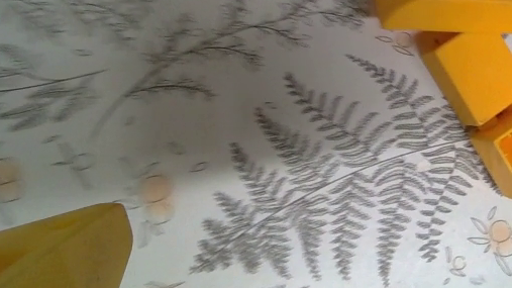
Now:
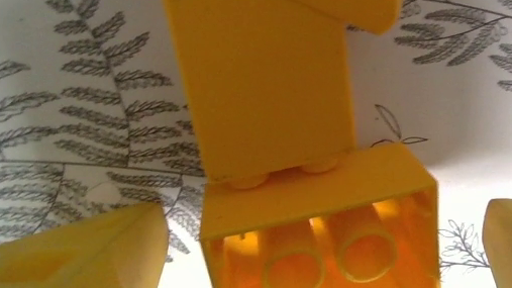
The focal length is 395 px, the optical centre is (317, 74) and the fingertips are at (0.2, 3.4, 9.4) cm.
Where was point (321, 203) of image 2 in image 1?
out of view
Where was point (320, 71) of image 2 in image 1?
[502, 57]
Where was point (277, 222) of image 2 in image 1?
out of view
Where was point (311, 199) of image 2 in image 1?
out of view
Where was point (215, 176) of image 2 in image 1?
[481, 120]
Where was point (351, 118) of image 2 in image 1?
out of view
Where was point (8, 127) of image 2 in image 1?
[376, 145]
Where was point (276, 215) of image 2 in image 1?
out of view
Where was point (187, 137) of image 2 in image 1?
[449, 122]
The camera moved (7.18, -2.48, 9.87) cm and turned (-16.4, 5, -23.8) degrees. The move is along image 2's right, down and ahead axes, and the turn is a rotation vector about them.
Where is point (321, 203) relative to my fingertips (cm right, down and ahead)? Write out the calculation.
Same point in image 1: out of view, so can't triangulate
Estimated depth ≈ 7.7 cm
Right of the camera = (x - centre x) * depth / focal length = (321 - 317) * 7.7 / 395 = 0.1 cm
Down from the camera = (y - centre y) * depth / focal length = (203 - 74) * 7.7 / 395 = 2.5 cm
Offset = (right, down, depth) - fingertips = (0.1, 2.5, 7.7) - (0.2, 3.4, 9.4) = (-0.1, -0.9, -1.7) cm
Between the fingers? maybe
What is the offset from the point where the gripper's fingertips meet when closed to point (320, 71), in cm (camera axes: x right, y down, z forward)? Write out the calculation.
Same point in image 1: (502, 57)
Lens distortion: small
With the camera's turn undone = (502, 57) rotated by (16.4, -5, 23.8) degrees = (481, 16)
Disparity in x = 481 - 320 = 161 px
Pixels from centre = 481 - 317 = 164 px
Depth = (focal length * move right - pixels from centre * move ahead) / disparity = (395 * 7.18 - 164 * 9.87) / 161 = (2836.1 - 1618.68) / 161 = 1217.42 / 161 = 7.6 cm
Right of the camera = (x - centre x) * depth / focal length = (320 - 317) * 7.6 / 395 = 0.1 cm
Down from the camera = (y - centre y) * depth / focal length = (71 - 74) * 7.6 / 395 = -0.1 cm
Offset = (right, down, depth) - fingertips = (0.1, -0.1, 7.6) - (0.2, 3.4, 9.4) = (-0.1, -3.5, -1.8) cm
Between the fingers? no
